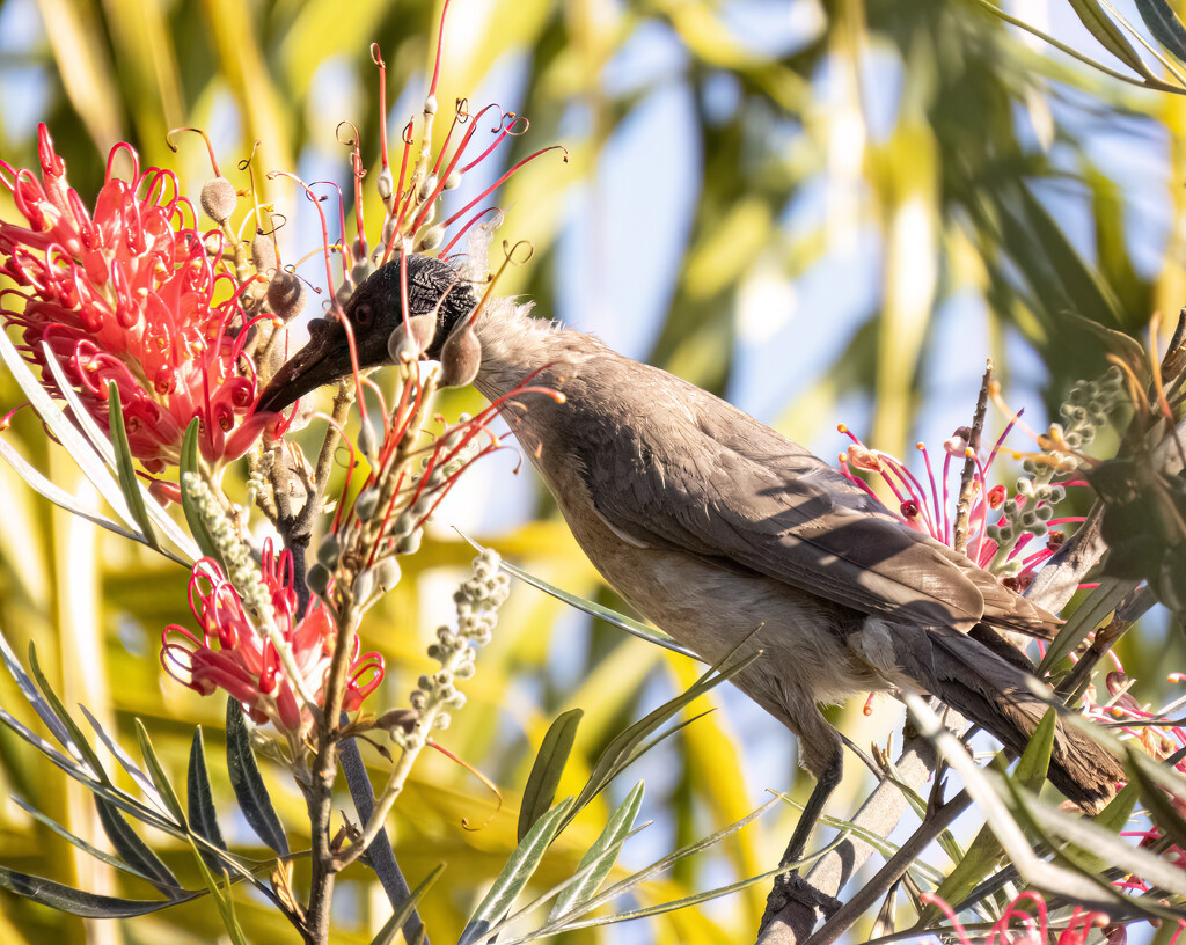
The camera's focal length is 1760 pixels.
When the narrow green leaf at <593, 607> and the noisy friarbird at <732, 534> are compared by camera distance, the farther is the noisy friarbird.
